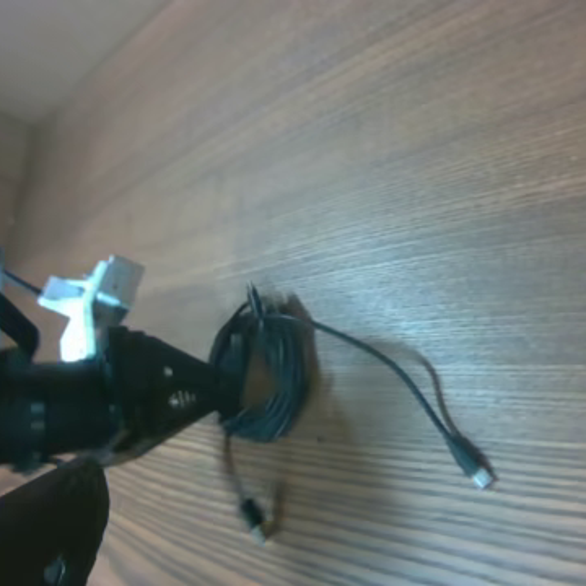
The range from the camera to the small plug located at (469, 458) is 26 centimetres.
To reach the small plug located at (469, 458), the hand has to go right.
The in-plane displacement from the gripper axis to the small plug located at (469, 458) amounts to 5 centimetres right and 11 centimetres down.
